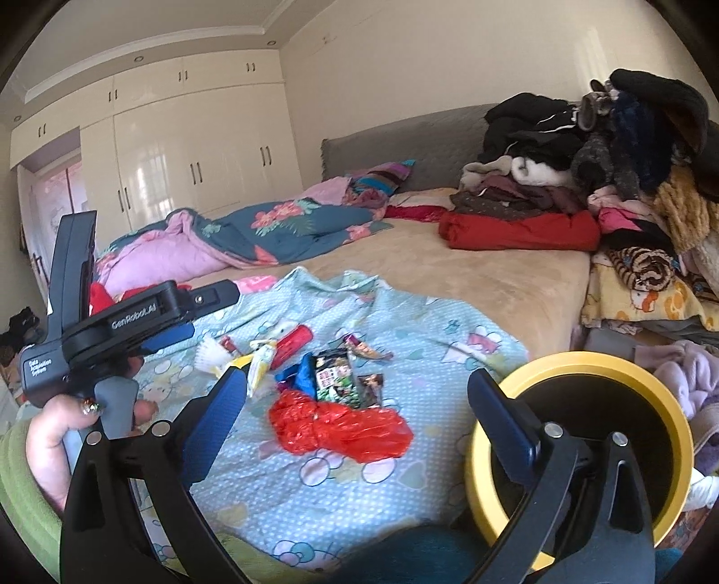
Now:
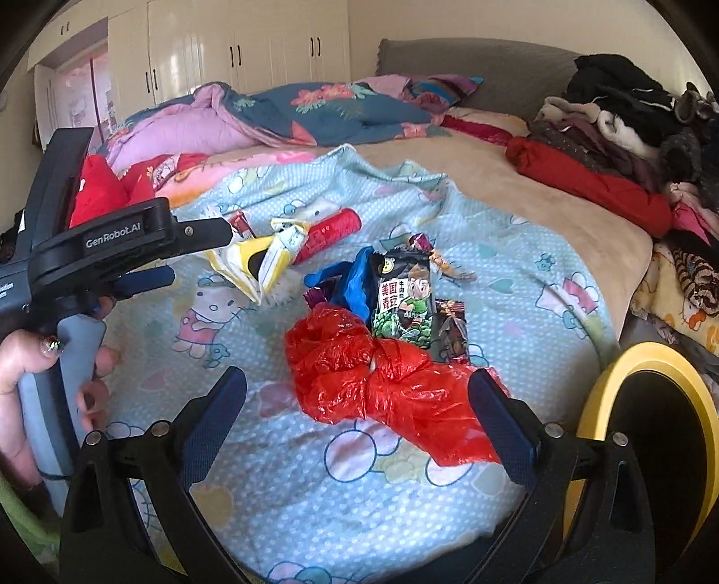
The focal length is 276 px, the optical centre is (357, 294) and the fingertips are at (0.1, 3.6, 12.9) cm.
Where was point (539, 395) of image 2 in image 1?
[444, 420]
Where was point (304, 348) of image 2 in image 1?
[277, 414]
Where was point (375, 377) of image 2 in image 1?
[316, 422]
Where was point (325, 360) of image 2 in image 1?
[288, 416]
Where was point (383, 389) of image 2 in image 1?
[322, 427]
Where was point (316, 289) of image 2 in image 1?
[282, 382]
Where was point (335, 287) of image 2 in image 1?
[294, 379]
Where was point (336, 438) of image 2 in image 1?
[306, 463]
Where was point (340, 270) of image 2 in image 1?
[295, 369]
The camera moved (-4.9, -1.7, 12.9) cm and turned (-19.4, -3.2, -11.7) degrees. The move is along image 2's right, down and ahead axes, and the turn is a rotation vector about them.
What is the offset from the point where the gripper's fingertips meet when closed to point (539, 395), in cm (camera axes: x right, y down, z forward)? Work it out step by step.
In image 1: (444, 420)
Lens distortion: too large to triangulate
Estimated depth ≈ 16.5 cm
Right of the camera ≈ 13.8 cm
Down from the camera ≈ 7.6 cm
From the fingertips = (right, down, depth) - fingertips = (13.8, 7.6, 16.5) - (0.1, 3.6, 12.9) = (13.7, 4.0, 3.6) cm
Would closing now pinch that exact spot? no
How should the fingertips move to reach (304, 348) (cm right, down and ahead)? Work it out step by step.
In image 1: (277, 414)
Lens distortion: too large to triangulate
Estimated depth ≈ 15.3 cm
Right of the camera = (x - centre x) · depth / focal length = (304 - 357) · 15.3 / 276 = -2.9 cm
Down from the camera = (y - centre y) · depth / focal length = (348 - 294) · 15.3 / 276 = 3.0 cm
From the fingertips = (right, down, depth) - fingertips = (-2.9, 3.0, 15.3) - (0.1, 3.6, 12.9) = (-3.0, -0.6, 2.4) cm
Would closing now pinch that exact spot? no
